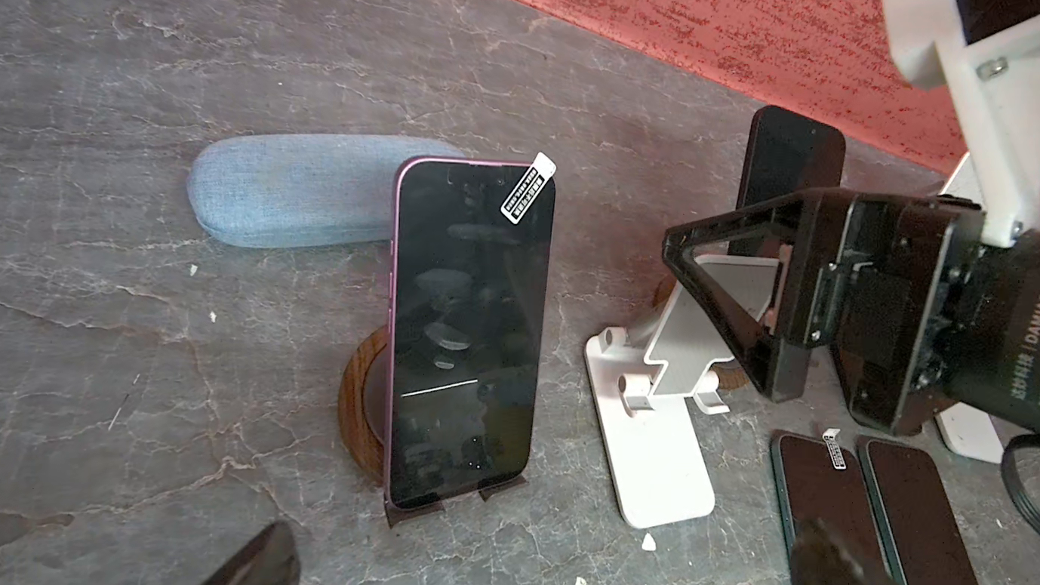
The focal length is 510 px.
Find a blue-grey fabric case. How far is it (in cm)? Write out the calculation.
Location: (312, 191)
Edge pixels: (325, 134), (327, 246)
Apparent size = √((327 - 325)² + (246 - 134)²) = 112 px
Real size ≈ 6.4 cm
Depth = focal length × real size / apparent size = 510 × 6.4 / 112 = 29.1 cm
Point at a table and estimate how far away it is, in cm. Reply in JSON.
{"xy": [61, 199], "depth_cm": 27.0}
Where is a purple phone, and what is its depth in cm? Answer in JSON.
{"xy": [469, 331], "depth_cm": 22.1}
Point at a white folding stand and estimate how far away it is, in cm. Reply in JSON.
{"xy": [657, 451], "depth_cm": 31.6}
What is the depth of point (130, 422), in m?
0.232
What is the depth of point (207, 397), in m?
0.248
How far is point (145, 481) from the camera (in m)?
0.223
